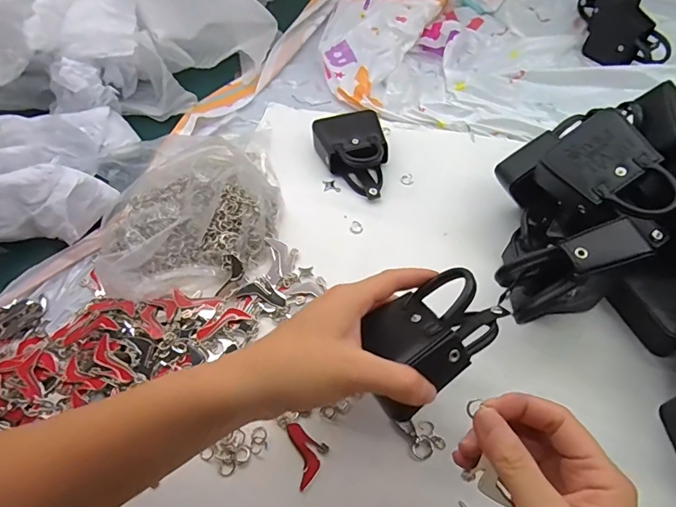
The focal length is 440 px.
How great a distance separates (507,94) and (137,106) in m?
0.473

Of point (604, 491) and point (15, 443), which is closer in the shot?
point (604, 491)

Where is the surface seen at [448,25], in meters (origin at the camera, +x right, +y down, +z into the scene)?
(0.162, -0.331, 0.634)

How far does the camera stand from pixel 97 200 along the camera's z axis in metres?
0.446

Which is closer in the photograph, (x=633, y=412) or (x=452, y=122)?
(x=633, y=412)

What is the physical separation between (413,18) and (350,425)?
1.707ft

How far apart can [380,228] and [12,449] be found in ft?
1.088

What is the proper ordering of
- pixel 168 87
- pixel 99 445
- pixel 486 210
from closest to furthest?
1. pixel 99 445
2. pixel 486 210
3. pixel 168 87

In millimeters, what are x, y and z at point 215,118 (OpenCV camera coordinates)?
(-148, -164, 545)

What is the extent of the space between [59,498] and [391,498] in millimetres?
202

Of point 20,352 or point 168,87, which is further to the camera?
point 168,87

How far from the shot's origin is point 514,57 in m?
0.617

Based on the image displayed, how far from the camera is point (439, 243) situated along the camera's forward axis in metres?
0.444

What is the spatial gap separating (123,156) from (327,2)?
42.8 centimetres

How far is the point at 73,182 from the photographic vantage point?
0.418 metres

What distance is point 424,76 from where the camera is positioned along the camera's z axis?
0.586 m

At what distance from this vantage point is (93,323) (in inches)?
15.46

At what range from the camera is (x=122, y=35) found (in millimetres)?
501

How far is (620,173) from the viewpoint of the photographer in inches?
13.13

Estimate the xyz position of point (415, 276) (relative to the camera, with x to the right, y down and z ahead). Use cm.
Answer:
(5.5, 1.6, 30.4)

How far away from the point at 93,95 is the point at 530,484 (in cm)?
54.2

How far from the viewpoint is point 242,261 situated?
0.413 m

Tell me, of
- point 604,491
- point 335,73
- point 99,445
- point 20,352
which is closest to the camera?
point 604,491
